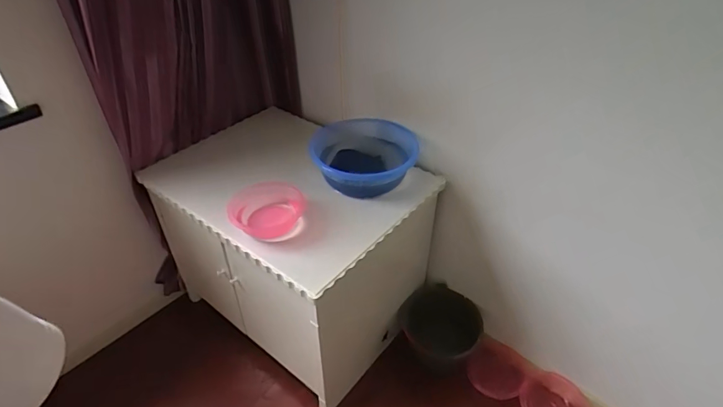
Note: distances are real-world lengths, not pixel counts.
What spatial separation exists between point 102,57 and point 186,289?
966mm

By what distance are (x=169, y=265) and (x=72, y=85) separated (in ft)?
2.558

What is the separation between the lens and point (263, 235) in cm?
114.1

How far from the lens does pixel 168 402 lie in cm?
151.9

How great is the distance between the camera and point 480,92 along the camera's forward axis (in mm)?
1453

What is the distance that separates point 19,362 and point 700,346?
174.2 centimetres

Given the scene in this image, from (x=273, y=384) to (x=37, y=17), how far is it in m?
1.324

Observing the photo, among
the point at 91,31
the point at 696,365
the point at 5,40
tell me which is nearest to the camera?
the point at 5,40

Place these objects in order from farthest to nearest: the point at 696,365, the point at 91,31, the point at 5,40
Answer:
the point at 696,365, the point at 91,31, the point at 5,40

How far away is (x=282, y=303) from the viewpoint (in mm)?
1364

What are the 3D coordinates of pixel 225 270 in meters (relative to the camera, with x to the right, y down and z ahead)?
(-0.426, 0.209, 1.358)

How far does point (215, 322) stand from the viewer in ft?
5.706

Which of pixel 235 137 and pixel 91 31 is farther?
pixel 235 137

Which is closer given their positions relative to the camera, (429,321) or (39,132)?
(39,132)

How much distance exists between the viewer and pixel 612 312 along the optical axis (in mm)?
1511

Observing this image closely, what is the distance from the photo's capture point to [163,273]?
1735 mm

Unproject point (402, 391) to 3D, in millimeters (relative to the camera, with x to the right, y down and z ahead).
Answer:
(143, 658, 1519)

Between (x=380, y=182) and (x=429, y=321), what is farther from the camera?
(x=429, y=321)

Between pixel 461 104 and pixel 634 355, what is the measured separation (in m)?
1.034

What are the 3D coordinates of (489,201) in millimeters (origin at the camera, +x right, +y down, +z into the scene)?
(470, -9, 1594)

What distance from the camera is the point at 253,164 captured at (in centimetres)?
136.7

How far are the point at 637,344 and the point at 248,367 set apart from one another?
1369 mm

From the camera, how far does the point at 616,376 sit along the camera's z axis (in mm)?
1472
